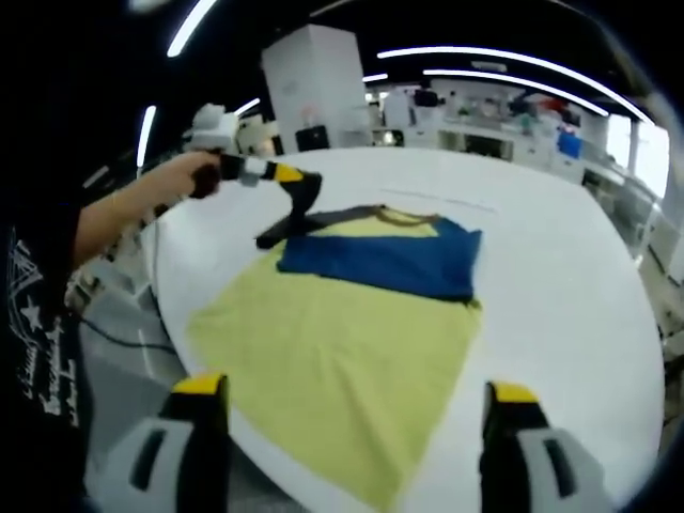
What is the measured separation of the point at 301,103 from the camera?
2142 millimetres

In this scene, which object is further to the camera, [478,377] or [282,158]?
[282,158]

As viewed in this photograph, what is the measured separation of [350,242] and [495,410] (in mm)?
334

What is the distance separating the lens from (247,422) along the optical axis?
0.177m

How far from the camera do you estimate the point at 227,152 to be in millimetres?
244

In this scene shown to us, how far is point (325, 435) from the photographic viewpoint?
0.164 m

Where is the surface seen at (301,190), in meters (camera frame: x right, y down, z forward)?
(-0.079, -0.137, 0.333)

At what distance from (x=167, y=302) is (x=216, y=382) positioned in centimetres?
41.8

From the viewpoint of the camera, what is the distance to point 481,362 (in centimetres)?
19.0

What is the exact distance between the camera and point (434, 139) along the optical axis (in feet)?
6.154

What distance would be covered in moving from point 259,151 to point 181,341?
6122 mm

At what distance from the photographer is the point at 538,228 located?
1.123 ft

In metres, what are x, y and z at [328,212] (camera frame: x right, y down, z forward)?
(-0.052, -0.146, 0.493)

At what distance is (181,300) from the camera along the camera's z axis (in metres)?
0.349

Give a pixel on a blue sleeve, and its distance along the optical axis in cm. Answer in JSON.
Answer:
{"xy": [385, 262], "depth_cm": 32.5}

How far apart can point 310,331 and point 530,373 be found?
0.840 ft

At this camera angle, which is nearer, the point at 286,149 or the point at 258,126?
the point at 286,149

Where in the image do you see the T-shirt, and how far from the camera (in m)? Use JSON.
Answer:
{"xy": [353, 321], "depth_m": 0.260}

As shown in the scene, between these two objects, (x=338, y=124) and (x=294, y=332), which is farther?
(x=338, y=124)
